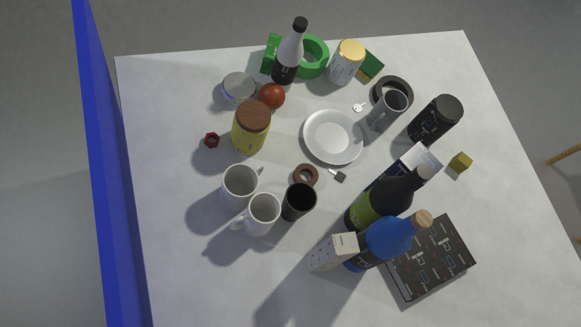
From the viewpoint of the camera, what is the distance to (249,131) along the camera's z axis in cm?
86.4

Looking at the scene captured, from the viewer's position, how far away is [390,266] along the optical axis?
0.92m

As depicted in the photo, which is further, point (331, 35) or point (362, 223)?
point (331, 35)

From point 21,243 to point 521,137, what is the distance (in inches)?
84.50

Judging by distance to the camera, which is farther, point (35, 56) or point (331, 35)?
point (331, 35)

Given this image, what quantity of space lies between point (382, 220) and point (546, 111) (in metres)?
1.83

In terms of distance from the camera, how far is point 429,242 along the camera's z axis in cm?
94.7

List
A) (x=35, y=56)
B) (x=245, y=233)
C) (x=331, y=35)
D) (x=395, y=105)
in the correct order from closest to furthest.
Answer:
(x=245, y=233), (x=395, y=105), (x=35, y=56), (x=331, y=35)

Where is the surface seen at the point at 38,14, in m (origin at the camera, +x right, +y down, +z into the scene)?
(-1.032, -0.610, 1.693)

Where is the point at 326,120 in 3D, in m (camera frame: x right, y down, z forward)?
(0.091, -0.109, 1.048)

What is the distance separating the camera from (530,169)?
1143mm

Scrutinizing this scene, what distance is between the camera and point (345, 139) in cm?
104.1

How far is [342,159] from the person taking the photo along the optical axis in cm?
100.7

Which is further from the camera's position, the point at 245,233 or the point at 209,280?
the point at 245,233

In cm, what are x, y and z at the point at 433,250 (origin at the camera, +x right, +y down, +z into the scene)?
(32.6, 19.9, 94.0)

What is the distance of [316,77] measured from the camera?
3.610ft

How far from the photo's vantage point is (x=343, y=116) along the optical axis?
105.7cm

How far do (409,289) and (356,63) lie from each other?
543mm

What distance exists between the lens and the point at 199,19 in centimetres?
186.6

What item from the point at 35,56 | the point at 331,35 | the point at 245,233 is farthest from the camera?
the point at 331,35

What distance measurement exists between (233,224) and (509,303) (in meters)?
0.68

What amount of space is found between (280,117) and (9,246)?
1.01m
